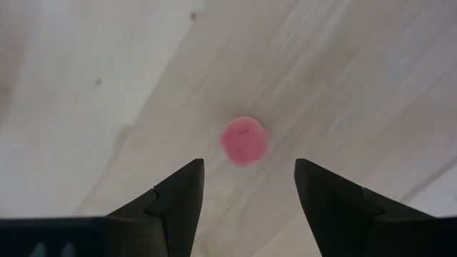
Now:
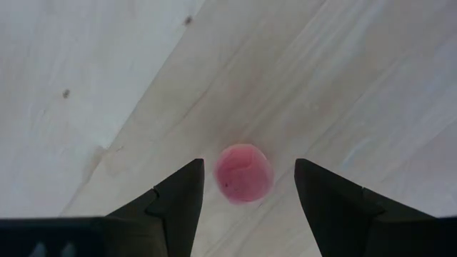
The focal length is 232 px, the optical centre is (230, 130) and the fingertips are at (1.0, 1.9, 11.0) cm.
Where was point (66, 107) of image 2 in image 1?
[97, 93]
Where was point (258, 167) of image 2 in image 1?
[257, 137]
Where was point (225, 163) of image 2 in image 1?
[229, 135]
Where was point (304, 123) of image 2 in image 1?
[294, 97]
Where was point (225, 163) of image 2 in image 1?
[228, 134]
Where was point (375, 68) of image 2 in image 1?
[352, 50]
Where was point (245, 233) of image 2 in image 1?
[248, 195]
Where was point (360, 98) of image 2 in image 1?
[339, 75]
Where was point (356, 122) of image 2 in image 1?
[337, 95]
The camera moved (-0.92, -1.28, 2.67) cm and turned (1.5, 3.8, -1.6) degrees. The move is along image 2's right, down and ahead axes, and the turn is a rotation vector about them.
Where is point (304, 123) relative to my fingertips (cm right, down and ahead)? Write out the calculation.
Same point in image 1: (294, 97)
Lens distortion: small
Corrected for the turn = (294, 97) rotated by (-1.5, -3.8, 1.6) degrees = (278, 105)
Shift in x = 278 - 304 = -26 px
Pixels from centre = 278 - 230 = 48 px
Depth = (focal length * move right - pixels from centre * move ahead) / shift = (232 * (-0.92) - 48 * 2.67) / (-26) = (-213.44 - 128.16) / (-26) = -341.6 / (-26) = 13.1 cm
Right of the camera = (x - centre x) * depth / focal length = (304 - 230) * 13.1 / 232 = 4.2 cm
Down from the camera = (y - centre y) * depth / focal length = (123 - 130) * 13.1 / 232 = -0.4 cm
From the fingertips = (right, down, depth) - fingertips = (4.2, -0.4, 13.1) - (1.0, 1.9, 11.0) = (3.2, -2.3, 2.1) cm
If I closed now, would that point be between the fingertips? no
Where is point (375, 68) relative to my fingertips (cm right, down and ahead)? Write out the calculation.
Same point in image 1: (352, 50)
Lens distortion: small
Corrected for the turn = (352, 50) rotated by (-1.5, -3.8, 1.6) degrees = (334, 62)
Shift in x = 334 - 375 = -41 px
Pixels from centre = 334 - 230 = 104 px
Depth = (focal length * move right - pixels from centre * move ahead) / shift = (232 * (-0.92) - 104 * 2.67) / (-41) = (-213.44 - 277.68) / (-41) = -491.12 / (-41) = 12.0 cm
Right of the camera = (x - centre x) * depth / focal length = (375 - 230) * 12.0 / 232 = 7.5 cm
Down from the camera = (y - centre y) * depth / focal length = (68 - 130) * 12.0 / 232 = -3.2 cm
From the fingertips = (right, down, depth) - fingertips = (7.5, -3.2, 12.0) - (1.0, 1.9, 11.0) = (6.5, -5.1, 1.0) cm
If I closed now, would that point be between the fingertips? no
